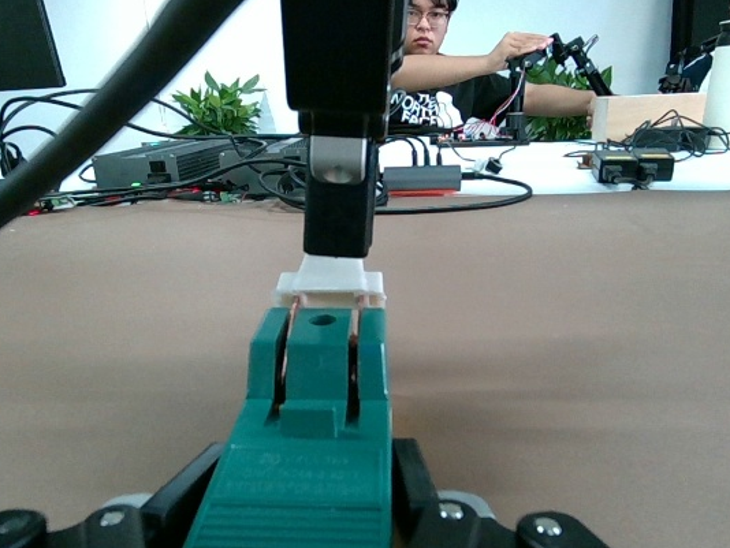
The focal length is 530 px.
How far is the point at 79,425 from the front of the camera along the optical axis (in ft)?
0.679

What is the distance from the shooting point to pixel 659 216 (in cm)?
48.5

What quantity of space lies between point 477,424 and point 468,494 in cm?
4.2

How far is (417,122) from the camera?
163.8 cm

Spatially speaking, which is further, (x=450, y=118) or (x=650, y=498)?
(x=450, y=118)

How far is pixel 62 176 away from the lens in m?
0.100

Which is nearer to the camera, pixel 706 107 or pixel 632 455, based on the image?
pixel 632 455

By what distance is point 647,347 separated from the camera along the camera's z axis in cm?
25.1

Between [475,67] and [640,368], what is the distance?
1346mm

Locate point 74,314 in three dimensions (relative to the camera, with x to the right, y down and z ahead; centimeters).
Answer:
(-17.7, 2.5, 31.6)

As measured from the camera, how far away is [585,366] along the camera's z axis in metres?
0.237

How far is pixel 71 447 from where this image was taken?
0.635ft

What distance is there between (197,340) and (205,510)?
0.170 meters

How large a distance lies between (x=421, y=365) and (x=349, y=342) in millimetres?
88

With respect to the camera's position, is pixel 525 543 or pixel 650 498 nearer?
pixel 525 543

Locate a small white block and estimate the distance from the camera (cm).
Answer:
(327,280), 19.5 cm

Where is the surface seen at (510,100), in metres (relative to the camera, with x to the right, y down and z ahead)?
(0.335, -0.401, 1.234)

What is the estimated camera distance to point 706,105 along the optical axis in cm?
102.5
